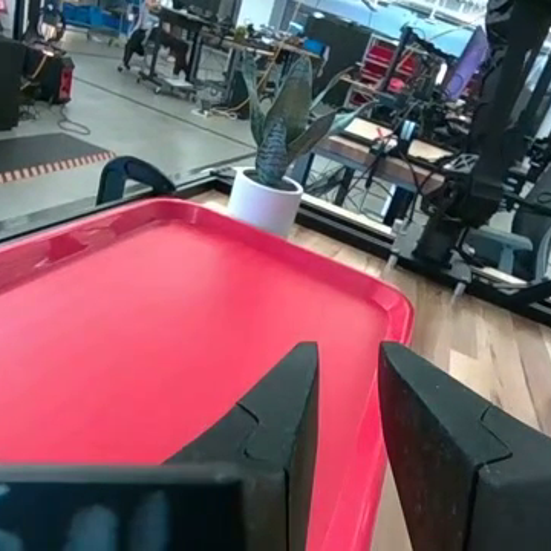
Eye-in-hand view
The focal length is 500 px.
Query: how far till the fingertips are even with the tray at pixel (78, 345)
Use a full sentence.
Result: The tray at pixel (78, 345) lies ahead of the gripper tips, along the gripper axis, by 0.237 m.
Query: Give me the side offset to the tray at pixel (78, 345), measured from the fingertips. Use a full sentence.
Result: The lateral shift required before the jaws line up with the tray at pixel (78, 345) is 0.184 m left.
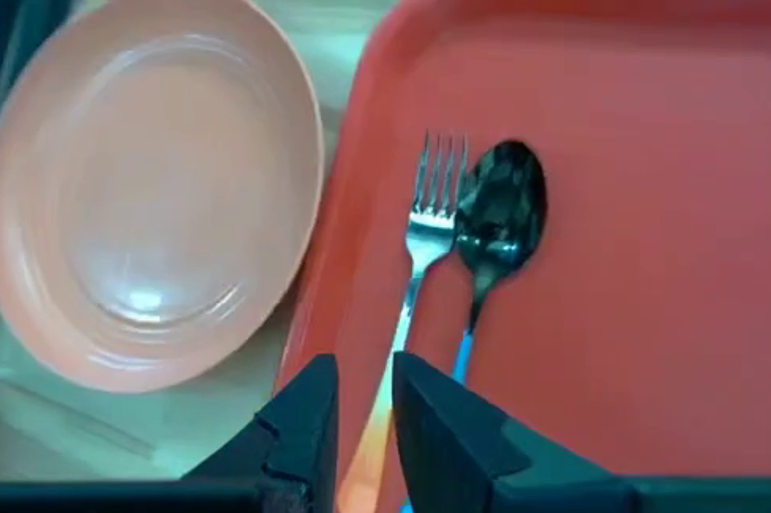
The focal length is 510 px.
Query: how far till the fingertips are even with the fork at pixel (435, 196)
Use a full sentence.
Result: The fork at pixel (435, 196) lies ahead of the gripper tips, along the gripper axis, by 0.171 m.
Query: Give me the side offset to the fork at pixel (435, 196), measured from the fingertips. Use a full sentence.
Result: The lateral shift required before the jaws line up with the fork at pixel (435, 196) is 0.049 m right.
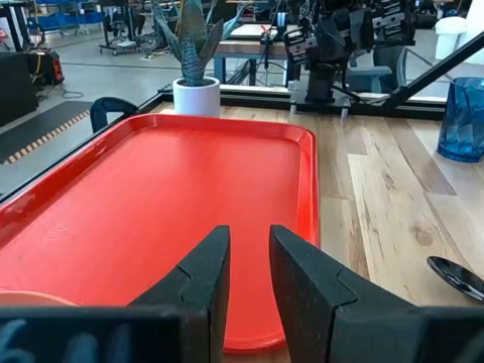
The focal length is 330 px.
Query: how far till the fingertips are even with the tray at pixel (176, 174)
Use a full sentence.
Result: The tray at pixel (176, 174) lies ahead of the gripper tips, along the gripper axis, by 0.360 m.
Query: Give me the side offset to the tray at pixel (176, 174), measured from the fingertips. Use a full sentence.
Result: The lateral shift required before the jaws line up with the tray at pixel (176, 174) is 0.079 m left.
